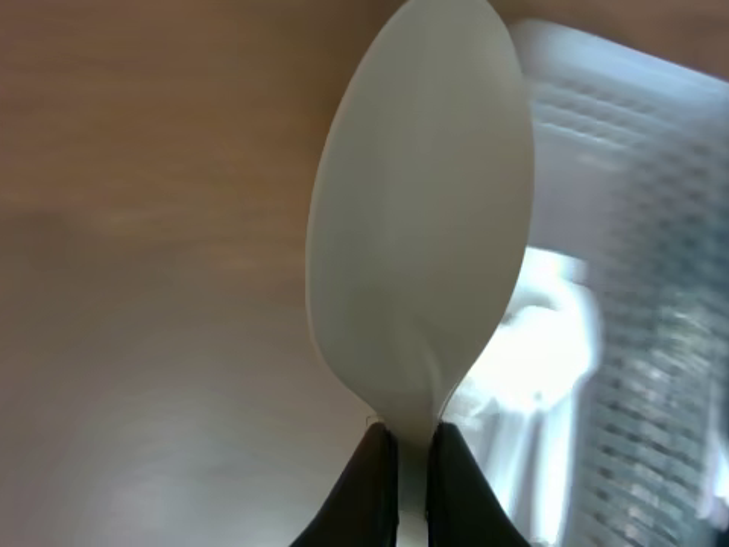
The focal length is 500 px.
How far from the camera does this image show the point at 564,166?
318 millimetres

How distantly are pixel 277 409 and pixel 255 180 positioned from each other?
131mm

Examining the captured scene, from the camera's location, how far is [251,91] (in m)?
0.289

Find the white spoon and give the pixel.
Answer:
[426, 249]

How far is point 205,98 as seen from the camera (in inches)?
11.21

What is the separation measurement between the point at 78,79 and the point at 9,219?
0.267 ft

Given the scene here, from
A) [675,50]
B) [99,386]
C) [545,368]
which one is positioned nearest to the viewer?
[99,386]

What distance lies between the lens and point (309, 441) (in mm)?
288

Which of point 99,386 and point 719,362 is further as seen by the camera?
point 719,362

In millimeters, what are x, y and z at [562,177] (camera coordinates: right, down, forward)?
(132, -64, 318)

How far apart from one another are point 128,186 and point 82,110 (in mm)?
46

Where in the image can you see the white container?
(646, 304)

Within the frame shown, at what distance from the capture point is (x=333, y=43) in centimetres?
29.8

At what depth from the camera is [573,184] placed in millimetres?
319

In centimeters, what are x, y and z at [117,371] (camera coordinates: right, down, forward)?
(-13.1, 5.2, 27.3)

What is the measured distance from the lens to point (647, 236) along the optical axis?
0.994ft

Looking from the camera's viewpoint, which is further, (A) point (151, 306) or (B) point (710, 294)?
(B) point (710, 294)

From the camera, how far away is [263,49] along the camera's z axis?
0.291 metres

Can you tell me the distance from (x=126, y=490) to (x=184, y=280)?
11.5 cm
